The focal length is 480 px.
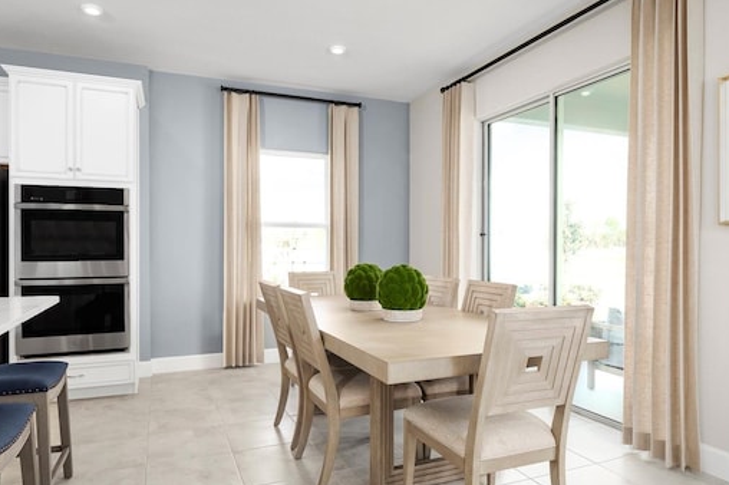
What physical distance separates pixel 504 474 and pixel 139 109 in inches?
157

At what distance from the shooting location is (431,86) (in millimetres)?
4951

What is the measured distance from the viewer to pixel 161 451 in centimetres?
269

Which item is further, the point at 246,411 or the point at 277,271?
the point at 277,271

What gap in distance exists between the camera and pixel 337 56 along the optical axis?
412 centimetres

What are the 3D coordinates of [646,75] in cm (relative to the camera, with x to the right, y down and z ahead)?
(158, -93, 270)

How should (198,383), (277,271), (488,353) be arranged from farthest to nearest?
(277,271) > (198,383) > (488,353)

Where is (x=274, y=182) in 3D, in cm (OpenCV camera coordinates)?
(-93, -61, 493)

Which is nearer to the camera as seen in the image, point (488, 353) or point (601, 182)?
point (488, 353)

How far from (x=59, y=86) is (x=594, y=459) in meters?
4.32

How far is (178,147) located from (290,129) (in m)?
1.11

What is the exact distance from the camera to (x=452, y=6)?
3.24 metres

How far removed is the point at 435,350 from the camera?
1.76m

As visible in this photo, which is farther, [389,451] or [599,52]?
[599,52]

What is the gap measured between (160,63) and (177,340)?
8.29 ft

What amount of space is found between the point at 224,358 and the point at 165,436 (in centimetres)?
164

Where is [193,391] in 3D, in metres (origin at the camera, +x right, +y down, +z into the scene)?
(-1.38, 1.20, 3.83)

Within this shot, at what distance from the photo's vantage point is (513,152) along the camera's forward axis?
4.19 metres

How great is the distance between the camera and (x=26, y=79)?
136 inches

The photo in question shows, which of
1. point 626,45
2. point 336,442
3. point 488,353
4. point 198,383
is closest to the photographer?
point 488,353

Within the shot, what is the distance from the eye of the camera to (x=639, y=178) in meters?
2.76

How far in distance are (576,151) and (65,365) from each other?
3.42 metres

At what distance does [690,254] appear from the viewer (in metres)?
2.49
